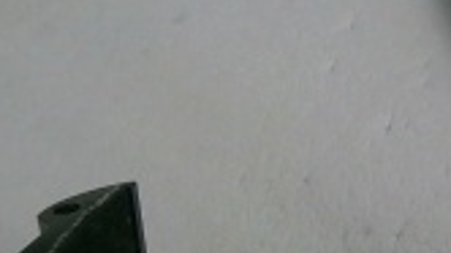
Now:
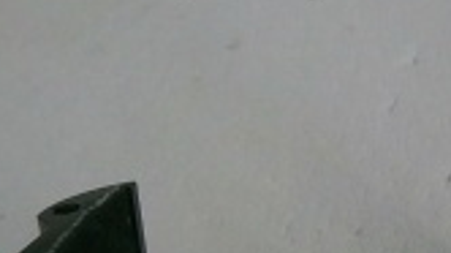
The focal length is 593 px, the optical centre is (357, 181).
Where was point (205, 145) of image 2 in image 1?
[157, 111]
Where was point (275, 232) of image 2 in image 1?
[229, 185]
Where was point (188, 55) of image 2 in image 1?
[136, 30]
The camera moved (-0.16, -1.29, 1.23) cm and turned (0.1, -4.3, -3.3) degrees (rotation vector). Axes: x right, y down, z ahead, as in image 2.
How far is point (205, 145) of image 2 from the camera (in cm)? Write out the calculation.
Match in image 1: (157, 111)
Lens distortion: small
Without the rotation = (157, 111) rotated by (-0.1, 4.3, 3.3) degrees = (210, 104)
Shift in y = 104 − 145 = -41 px
Pixels from centre = 104 − 181 = -77 px
Depth = (focal length × move down − pixels from centre × move ahead) ÷ shift = (593 × (-1.29) − (-77) × 1.23) ÷ (-41) = (-764.97 − (-94.71)) ÷ (-41) = -670.26 ÷ (-41) = 16.3 cm
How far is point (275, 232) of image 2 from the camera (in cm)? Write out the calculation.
Match in image 1: (229, 185)
Lens distortion: small
Without the rotation = (229, 185) rotated by (-0.1, 4.3, 3.3) degrees = (275, 180)
Shift in y = 180 − 232 = -52 px
Pixels from centre = 180 − 181 = -1 px
Depth = (focal length × move down − pixels from centre × move ahead) ÷ shift = (593 × (-1.29) − (-1) × 1.23) ÷ (-52) = (-764.97 − (-1.23)) ÷ (-52) = -763.74 ÷ (-52) = 14.7 cm
